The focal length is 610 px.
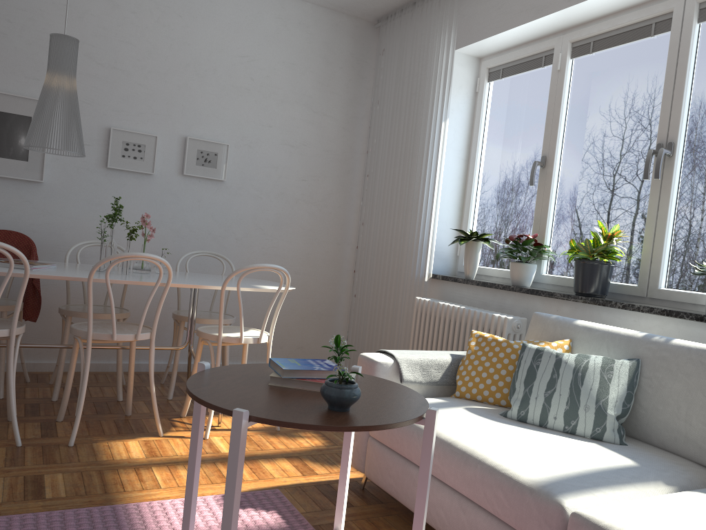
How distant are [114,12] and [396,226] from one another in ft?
7.92

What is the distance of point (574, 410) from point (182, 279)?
2141mm

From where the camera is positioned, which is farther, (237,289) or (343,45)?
(343,45)

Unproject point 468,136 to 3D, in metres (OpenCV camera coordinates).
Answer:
(0.80, -0.96, 4.25)

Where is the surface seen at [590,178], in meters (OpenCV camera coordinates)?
(1.31, -0.53, 3.36)

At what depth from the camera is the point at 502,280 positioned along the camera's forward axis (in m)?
3.87

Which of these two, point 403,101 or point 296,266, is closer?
point 403,101

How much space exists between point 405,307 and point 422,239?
1.61ft

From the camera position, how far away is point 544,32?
12.0 ft

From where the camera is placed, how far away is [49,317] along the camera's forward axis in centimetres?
410

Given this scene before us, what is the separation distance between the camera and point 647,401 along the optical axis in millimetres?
2231

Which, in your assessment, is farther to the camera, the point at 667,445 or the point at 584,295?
the point at 584,295

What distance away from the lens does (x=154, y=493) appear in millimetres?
2422

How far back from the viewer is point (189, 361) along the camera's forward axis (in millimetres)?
3772

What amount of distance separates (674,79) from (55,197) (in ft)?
12.2

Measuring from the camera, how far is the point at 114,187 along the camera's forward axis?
4.22m

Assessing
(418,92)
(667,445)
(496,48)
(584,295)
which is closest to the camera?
(667,445)

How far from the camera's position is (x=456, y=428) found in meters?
2.18

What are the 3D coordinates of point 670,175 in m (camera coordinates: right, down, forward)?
(1.51, -0.47, 2.90)

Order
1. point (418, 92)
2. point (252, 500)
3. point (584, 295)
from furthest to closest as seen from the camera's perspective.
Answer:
point (418, 92) > point (584, 295) > point (252, 500)

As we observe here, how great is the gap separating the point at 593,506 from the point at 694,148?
75.9 inches

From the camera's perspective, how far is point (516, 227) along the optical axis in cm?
385

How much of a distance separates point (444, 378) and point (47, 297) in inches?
112
